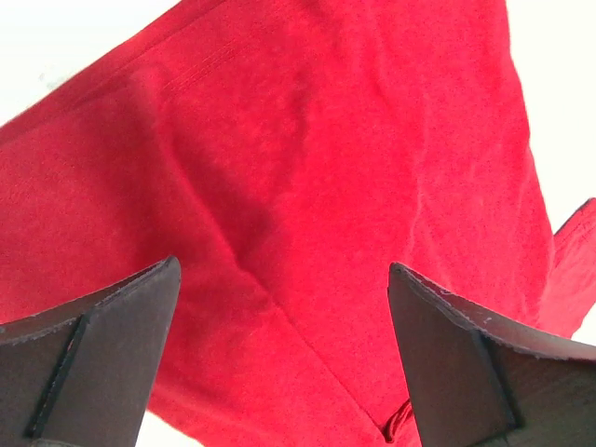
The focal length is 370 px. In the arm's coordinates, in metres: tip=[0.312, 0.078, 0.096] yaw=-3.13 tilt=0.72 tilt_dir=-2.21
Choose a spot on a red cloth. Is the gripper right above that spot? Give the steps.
Red cloth: pixel (294, 146)
Spot straight below the gripper: (223, 216)
Gap right in the picture ≈ 0.046 m
Gap up in the picture ≈ 0.039 m
Picture right, in the arm's axes = (cos(yaw), sin(yaw)) = (cos(-3.13), sin(-3.13)) = (-1.000, -0.012)
Picture up, in the arm's axes = (-sin(yaw), cos(yaw)) = (0.012, -1.000)
Move = gap right × picture right + gap up × picture up = 0.046 × (-1.000, -0.012) + 0.039 × (0.012, -1.000) = (-0.046, -0.040) m
Goal = tip + move = (0.312, 0.078) + (-0.046, -0.040) = (0.266, 0.038) m
Length of the move = √((-0.046)² + (-0.040)²) = 0.061 m
Lined up (within 0.02 m)? 0.061 ≥ 0.02, so no
